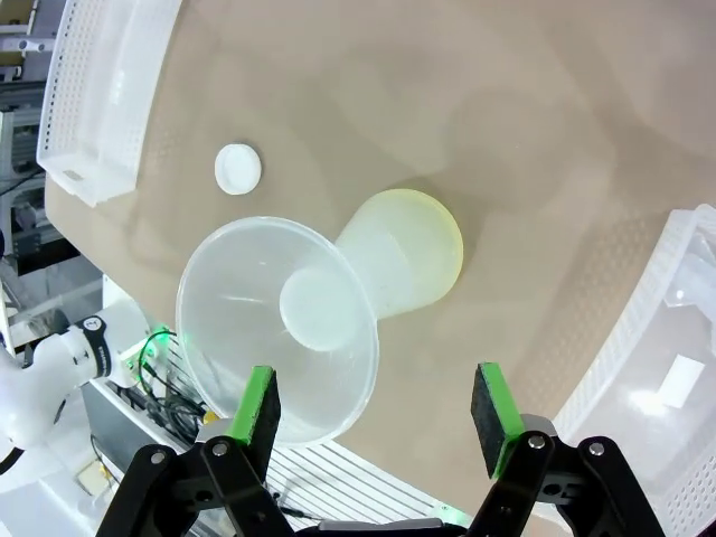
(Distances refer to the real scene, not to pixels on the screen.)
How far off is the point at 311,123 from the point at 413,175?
11.0 centimetres

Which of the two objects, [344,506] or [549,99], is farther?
[344,506]

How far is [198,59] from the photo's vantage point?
1.298 feet

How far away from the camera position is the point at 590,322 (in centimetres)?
30.9

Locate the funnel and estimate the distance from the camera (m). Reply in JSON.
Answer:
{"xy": [280, 324], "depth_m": 0.220}

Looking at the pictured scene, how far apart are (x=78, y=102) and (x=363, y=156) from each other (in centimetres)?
48.8

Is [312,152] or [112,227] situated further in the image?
[112,227]

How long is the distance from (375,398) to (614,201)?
0.303m

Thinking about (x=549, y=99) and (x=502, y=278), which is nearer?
(x=549, y=99)

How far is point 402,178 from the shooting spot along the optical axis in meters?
0.345

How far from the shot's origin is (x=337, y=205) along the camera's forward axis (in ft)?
1.231

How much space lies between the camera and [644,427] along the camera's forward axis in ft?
0.994

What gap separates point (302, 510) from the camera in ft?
2.416

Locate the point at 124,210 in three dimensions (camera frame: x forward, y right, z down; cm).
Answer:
(50.9, -33.5, -8.8)

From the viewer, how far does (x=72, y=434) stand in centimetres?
194.8

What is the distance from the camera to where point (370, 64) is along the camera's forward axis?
32.7 centimetres

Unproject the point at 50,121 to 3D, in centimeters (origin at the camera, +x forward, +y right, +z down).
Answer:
(45.9, -47.0, -23.1)

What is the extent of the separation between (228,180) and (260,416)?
1.138 ft
